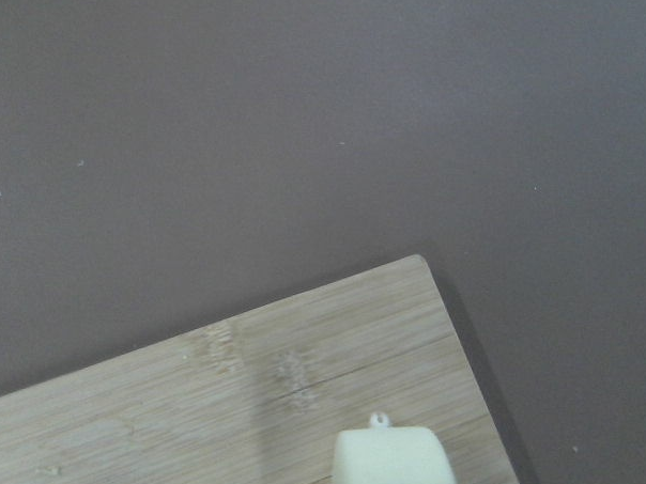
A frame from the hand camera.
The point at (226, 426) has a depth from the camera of 177 mm.
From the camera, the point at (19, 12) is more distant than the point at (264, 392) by 55 mm.
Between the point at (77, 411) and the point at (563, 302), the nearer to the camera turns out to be the point at (77, 411).
